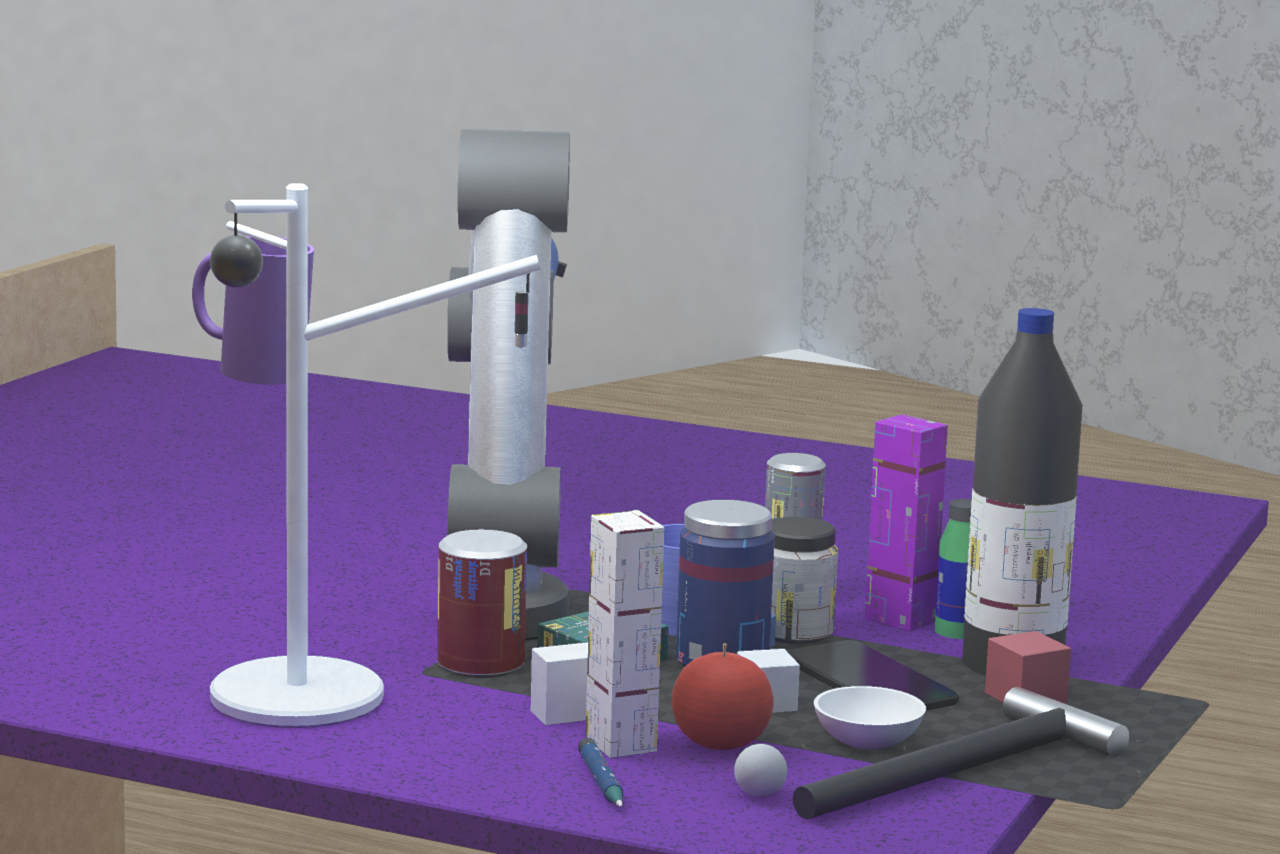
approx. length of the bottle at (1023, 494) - 0.28 m
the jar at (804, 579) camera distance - 2.46 m
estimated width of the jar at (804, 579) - 0.06 m
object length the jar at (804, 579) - 0.11 m
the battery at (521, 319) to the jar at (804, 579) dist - 0.39 m
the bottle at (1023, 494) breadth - 0.09 m
